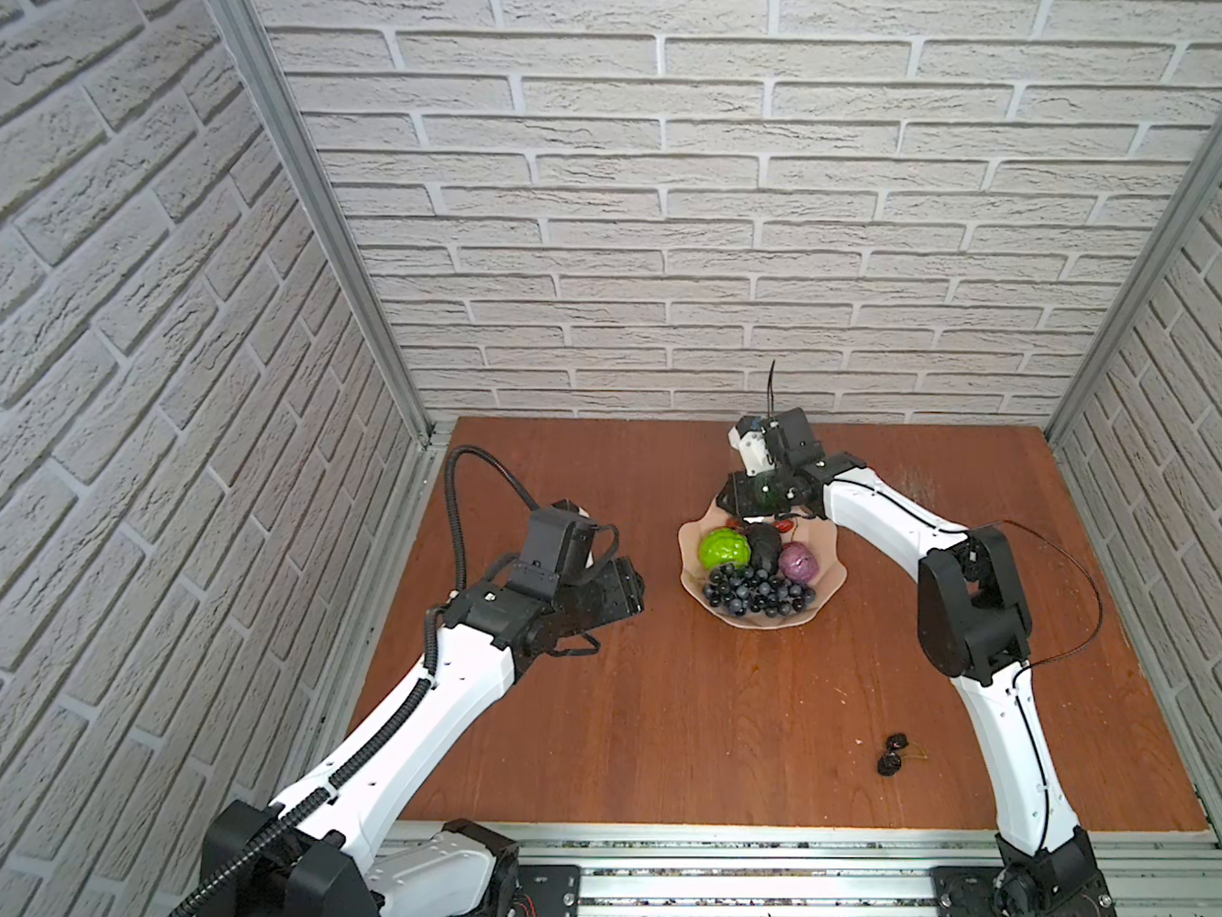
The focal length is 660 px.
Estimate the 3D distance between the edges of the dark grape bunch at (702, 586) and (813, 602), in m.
0.161
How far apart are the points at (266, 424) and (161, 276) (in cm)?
21.3
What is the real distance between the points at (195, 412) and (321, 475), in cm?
25.1
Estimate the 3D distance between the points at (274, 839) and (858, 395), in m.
1.071
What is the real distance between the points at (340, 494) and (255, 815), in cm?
68.8
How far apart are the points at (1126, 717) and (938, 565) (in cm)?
51.8
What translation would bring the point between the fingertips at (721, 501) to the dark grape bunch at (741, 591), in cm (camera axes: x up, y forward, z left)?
-12.3, -12.6, -2.6
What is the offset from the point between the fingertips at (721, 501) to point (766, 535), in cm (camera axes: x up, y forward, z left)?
-5.3, -1.5, -6.9
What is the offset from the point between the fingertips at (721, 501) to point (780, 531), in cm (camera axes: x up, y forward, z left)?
-4.8, -0.2, -9.2
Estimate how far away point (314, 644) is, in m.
0.940
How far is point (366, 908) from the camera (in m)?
0.421
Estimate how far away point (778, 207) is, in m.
0.962
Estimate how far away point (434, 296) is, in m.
1.066
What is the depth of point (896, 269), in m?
1.040
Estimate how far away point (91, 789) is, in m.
0.593
